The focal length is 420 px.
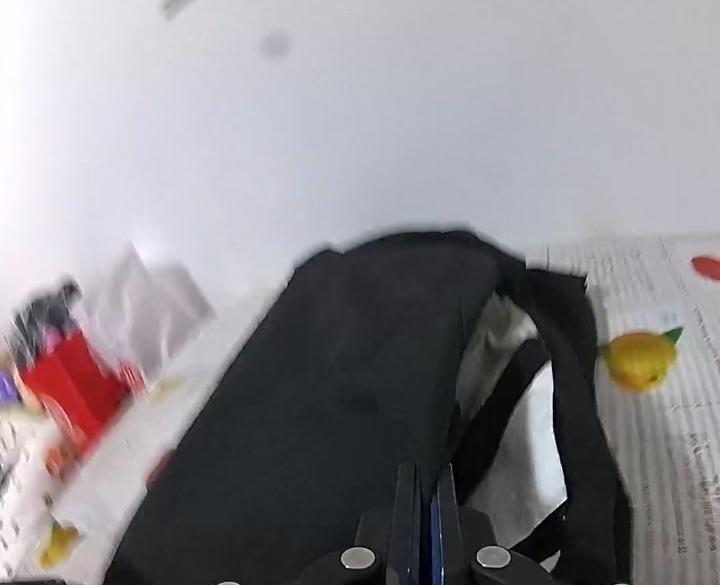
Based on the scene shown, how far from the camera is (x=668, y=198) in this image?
0.356 m

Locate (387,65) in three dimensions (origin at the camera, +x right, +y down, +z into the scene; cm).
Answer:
(2.0, -25.0, 41.2)

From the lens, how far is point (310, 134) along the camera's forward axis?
0.483 m

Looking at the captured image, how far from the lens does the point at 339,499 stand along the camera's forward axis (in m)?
0.165

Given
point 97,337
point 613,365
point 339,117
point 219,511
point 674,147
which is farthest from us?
point 97,337

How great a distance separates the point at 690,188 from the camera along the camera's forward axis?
339 millimetres

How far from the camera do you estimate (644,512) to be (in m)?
0.149

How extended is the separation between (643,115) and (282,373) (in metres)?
0.414

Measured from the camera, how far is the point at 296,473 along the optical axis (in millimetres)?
188

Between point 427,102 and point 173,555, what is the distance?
0.448 metres

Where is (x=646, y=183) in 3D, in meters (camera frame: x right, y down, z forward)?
(0.294, -0.130, 0.361)

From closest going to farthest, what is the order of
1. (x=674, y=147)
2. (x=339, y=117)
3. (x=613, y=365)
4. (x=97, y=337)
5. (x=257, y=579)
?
(x=257, y=579), (x=613, y=365), (x=674, y=147), (x=339, y=117), (x=97, y=337)

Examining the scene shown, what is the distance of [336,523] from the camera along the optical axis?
15.5 centimetres

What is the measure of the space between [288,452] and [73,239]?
2.762 feet

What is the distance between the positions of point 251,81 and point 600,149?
411mm

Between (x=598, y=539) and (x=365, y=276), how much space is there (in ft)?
0.752

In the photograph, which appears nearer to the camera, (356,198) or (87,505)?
(87,505)

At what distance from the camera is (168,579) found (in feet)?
0.521

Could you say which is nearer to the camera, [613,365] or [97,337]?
[613,365]

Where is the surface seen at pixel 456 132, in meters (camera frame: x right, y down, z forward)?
(0.097, -0.175, 0.422)

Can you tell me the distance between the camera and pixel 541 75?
1.176 ft

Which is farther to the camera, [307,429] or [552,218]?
[552,218]

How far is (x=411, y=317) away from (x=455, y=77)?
0.299 metres
